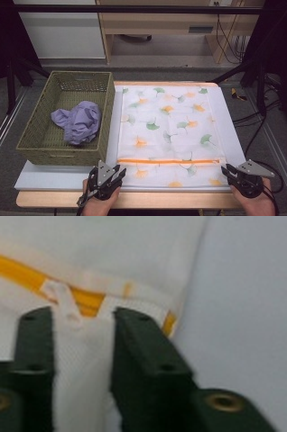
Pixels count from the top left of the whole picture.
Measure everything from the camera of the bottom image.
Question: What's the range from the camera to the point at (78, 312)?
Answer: 5.3 in

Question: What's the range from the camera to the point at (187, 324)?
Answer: 6.1 in

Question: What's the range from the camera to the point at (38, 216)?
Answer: 6.5 in

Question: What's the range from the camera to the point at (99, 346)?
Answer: 4.8 in

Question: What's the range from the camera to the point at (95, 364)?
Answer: 4.5 in

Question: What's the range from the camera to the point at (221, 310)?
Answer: 6.5 in

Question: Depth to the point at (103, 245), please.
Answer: 6.5 in

